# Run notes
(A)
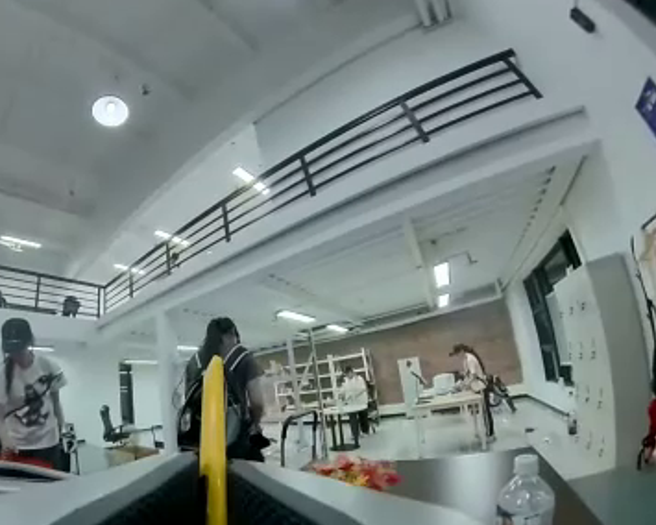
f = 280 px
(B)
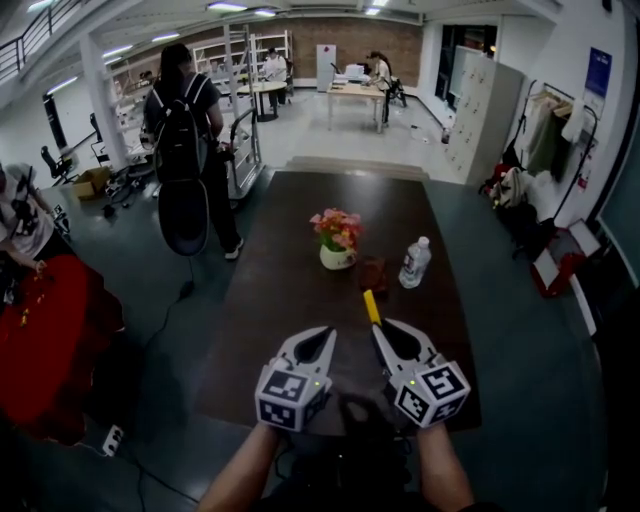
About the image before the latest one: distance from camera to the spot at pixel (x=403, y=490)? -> 0.62 m.
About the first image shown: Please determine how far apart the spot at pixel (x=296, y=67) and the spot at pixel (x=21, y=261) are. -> 8.28 m.
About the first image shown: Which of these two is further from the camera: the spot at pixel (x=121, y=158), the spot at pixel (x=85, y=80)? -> The spot at pixel (x=121, y=158).
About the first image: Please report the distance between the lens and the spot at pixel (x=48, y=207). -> 4.27 m.
